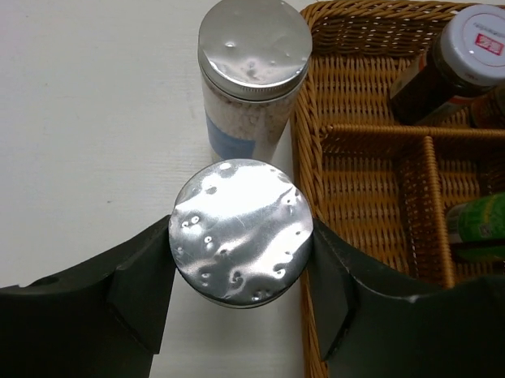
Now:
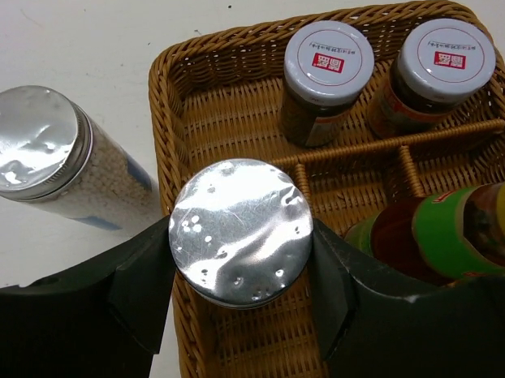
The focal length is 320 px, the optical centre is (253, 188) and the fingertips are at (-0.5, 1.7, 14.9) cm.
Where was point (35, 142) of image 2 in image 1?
[273, 46]
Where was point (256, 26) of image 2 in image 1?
[398, 2]
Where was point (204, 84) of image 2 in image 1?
[325, 48]
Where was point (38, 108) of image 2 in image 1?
[273, 16]
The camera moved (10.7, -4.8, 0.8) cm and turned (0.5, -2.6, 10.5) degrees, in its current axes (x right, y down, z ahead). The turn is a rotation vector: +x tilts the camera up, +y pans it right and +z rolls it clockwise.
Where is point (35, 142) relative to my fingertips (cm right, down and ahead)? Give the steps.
Same point in image 1: (273, 46)
Lens distortion: small
Without the rotation = (273, 46) rotated by (-0.5, 2.6, -10.5) degrees = (261, 46)
Parallax in x = 261 − 35 = 226 px
Pixels from centre = 261 − 253 = 8 px
Depth = (focal length × move right − pixels from centre × move ahead) / parallax = (320 × 10.7 − 8 × 0.8) / 226 = (3424 − 6.4) / 226 = 3417.6 / 226 = 15.1 cm
Right of the camera ≈ -10.5 cm
Down from the camera ≈ -2.2 cm
Offset = (right, down, depth) − fingertips = (-10.5, -2.2, 15.1) − (-0.5, 1.7, 14.9) = (-10.0, -3.9, 0.2) cm
Between the fingers? no
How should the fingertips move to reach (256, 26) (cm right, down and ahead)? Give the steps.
Same point in image 1: (398, 2)
Lens distortion: small
Without the rotation = (398, 2) rotated by (-0.5, 2.6, -10.5) degrees = (378, -23)
Parallax in x = 378 − 256 = 122 px
Pixels from centre = 378 − 253 = 125 px
Depth = (focal length × move right − pixels from centre × move ahead) / parallax = (320 × 10.7 − 125 × 0.8) / 122 = (3424 − 100) / 122 = 3324 / 122 = 27.2 cm
Right of the camera ≈ 0.3 cm
Down from the camera ≈ -14.0 cm
Offset = (right, down, depth) − fingertips = (0.3, -14.0, 27.2) − (-0.5, 1.7, 14.9) = (0.8, -15.7, 12.3) cm
Between the fingers? no
